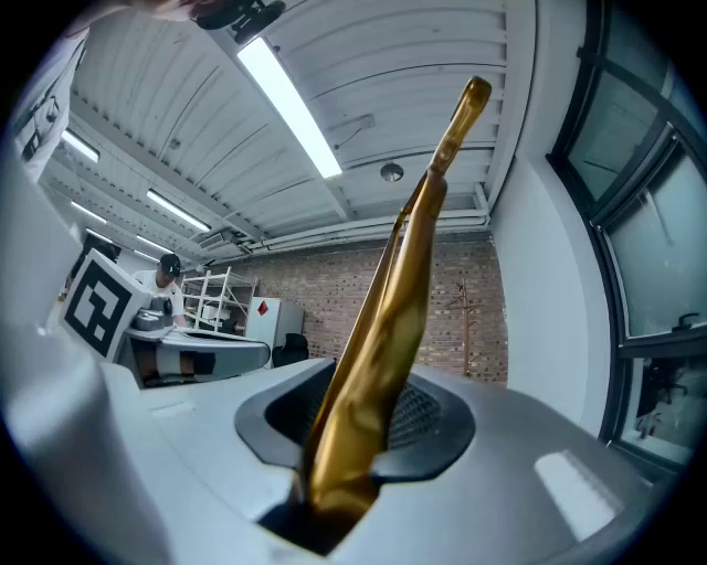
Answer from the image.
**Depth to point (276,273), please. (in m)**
2.759

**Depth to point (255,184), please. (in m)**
1.771

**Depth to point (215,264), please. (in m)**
3.761

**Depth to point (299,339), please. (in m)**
1.562

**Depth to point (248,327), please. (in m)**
1.830

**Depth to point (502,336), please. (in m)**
1.361

